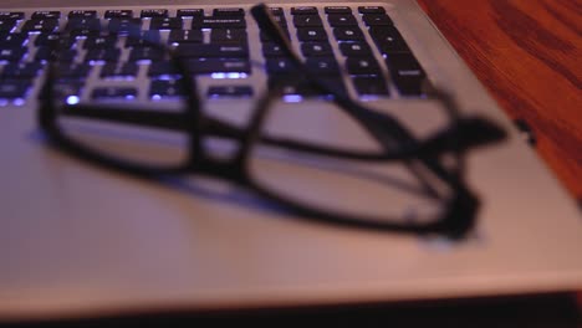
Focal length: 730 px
### Tell me the distance between the keyboard key at [306, 86] and the surface at [429, 231].
A) 20 cm
B) 10 cm
B

### From the viewpoint of this shot, is the surface at [452, 77] under 70 cm away?
A) No
B) Yes
B

### Please tell me the depth of the surface at [146, 252] as seen from the camera.
A) 16 cm
B) 24 cm
B

### For this image, determine the depth of the keyboard key at [306, 86].
A) 56 cm
B) 179 cm
C) 101 cm
D) 32 cm
D

### The surface at [146, 252] from the surface at [452, 77], distance?
A) 39 cm
B) 17 cm
C) 26 cm
D) 11 cm
B

### how far away is the surface at [429, 231] from the camera in this shot
A) 11 cm
B) 16 cm
C) 25 cm
C

### Are the camera and the surface at [117, 188] separated by more than 20 cm?
A) Yes
B) No
A

